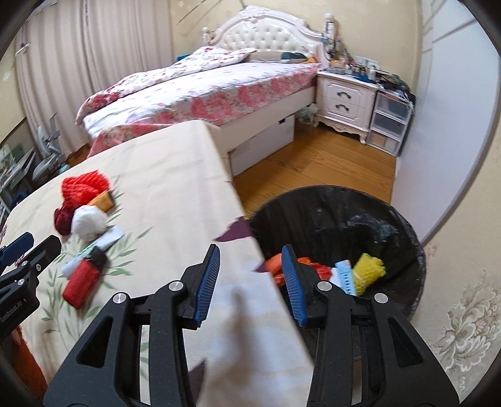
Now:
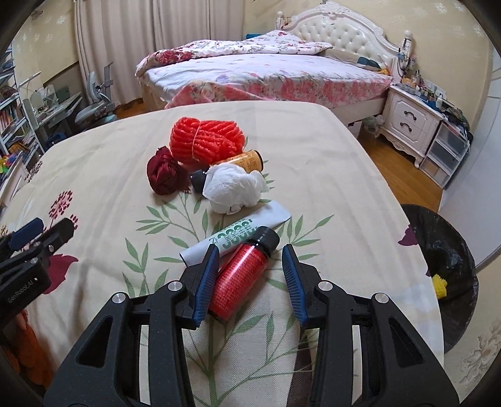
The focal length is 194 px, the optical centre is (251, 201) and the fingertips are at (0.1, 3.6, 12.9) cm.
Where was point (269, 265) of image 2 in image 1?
[105, 273]
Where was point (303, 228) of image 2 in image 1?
[129, 241]
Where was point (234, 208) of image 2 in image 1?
[89, 236]
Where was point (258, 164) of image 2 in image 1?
[107, 199]
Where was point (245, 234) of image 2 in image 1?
[86, 254]
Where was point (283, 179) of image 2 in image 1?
[129, 205]
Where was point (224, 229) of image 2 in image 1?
[82, 251]
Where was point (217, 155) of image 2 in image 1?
[84, 200]
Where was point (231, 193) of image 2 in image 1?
[81, 226]
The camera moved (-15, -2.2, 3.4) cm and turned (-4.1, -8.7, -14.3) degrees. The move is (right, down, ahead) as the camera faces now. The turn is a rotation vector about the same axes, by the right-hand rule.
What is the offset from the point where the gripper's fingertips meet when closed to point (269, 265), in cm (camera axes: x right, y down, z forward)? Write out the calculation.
In image 1: (105, 273)
Lens distortion: too large to triangulate
Depth ~ 13.6 cm
Right of the camera ~ 1.3 cm
Down from the camera ~ 4.7 cm
Offset = (right, down, depth) - fingertips = (1.3, 4.7, 13.6) - (0.1, 3.6, 12.9) = (1.2, 1.1, 0.7) cm
Would the fingertips close on that exact spot? maybe
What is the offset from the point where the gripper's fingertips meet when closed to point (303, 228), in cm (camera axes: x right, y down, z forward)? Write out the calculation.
In image 1: (129, 241)
Lens distortion: too large to triangulate
Depth ~ 15.7 cm
Right of the camera ~ 4.4 cm
Down from the camera ~ 2.2 cm
Offset = (right, down, depth) - fingertips = (4.4, 2.2, 15.7) - (0.1, 3.6, 12.9) = (4.3, -1.4, 2.8) cm
Would the fingertips close on that exact spot? no
